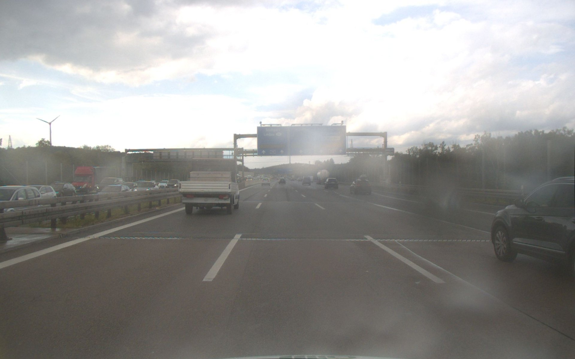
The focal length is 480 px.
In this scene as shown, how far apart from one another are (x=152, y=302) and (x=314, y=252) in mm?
4595

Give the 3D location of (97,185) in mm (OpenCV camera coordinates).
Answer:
(-24863, 1021, 61684)

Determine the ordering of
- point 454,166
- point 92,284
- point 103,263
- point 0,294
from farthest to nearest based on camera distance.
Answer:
point 454,166, point 103,263, point 92,284, point 0,294

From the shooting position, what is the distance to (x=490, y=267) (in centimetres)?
837

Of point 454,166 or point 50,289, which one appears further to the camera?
point 454,166

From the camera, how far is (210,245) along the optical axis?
1066 cm

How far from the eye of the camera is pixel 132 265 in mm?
8081

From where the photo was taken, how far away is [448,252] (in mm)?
9897

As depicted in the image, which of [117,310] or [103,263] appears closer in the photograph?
[117,310]

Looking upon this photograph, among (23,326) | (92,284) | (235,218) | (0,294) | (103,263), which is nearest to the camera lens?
(23,326)

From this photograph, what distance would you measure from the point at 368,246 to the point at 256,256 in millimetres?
2839

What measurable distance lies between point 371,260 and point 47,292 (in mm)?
5356

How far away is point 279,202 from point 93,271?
69.5ft

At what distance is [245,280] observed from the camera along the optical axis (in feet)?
22.9

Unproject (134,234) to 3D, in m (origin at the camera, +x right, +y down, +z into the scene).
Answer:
(-4.21, 1.47, 12.87)

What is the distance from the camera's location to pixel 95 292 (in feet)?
20.6

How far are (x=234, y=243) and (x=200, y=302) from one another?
5045mm

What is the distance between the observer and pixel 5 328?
479cm

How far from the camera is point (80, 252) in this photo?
377 inches

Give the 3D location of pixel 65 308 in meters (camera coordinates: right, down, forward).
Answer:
(-2.55, 1.42, 5.43)

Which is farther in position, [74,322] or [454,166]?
[454,166]

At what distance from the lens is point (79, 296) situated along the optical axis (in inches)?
240

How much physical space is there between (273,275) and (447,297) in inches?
104
